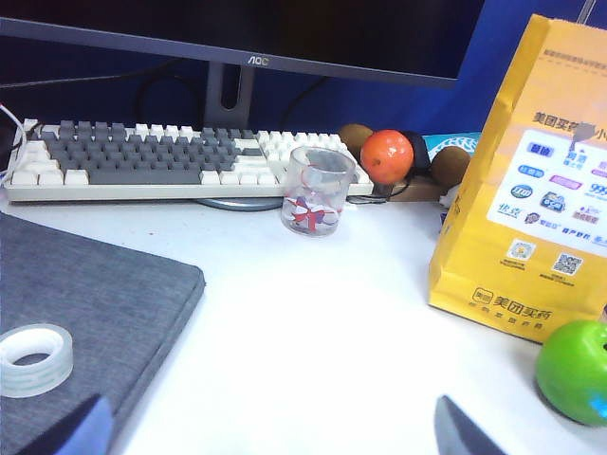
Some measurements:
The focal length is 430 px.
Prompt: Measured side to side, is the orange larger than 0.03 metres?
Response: Yes.

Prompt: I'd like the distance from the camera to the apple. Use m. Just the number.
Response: 0.339

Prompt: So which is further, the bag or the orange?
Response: orange

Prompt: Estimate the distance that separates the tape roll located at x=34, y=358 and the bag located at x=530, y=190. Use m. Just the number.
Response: 0.391

